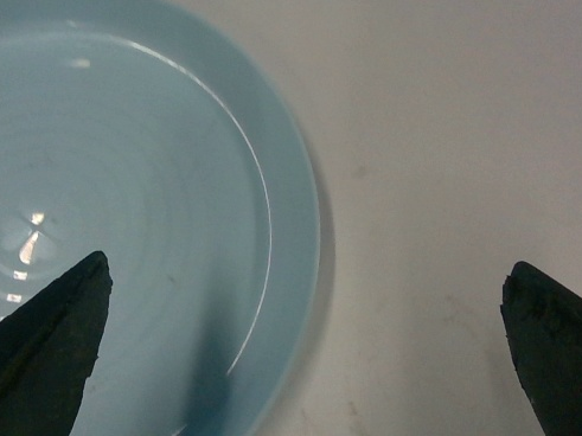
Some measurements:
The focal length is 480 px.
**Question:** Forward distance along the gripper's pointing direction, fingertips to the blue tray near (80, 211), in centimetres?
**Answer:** 5.5

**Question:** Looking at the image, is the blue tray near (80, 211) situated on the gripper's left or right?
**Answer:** left

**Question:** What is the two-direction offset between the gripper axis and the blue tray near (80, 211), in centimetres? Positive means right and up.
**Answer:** [-7.3, -2.6]

